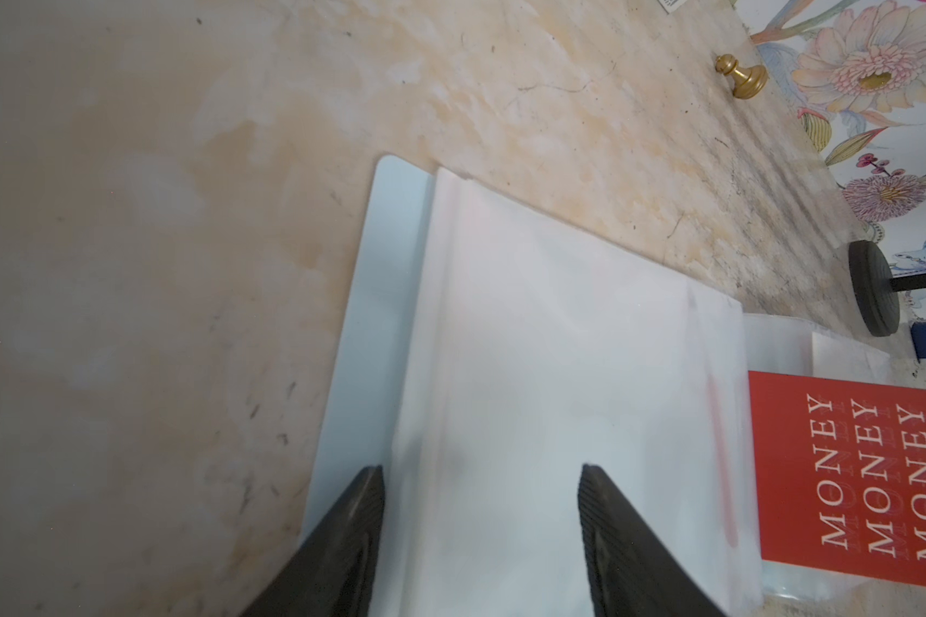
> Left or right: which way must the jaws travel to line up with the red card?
right
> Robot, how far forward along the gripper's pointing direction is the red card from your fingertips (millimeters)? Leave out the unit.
59
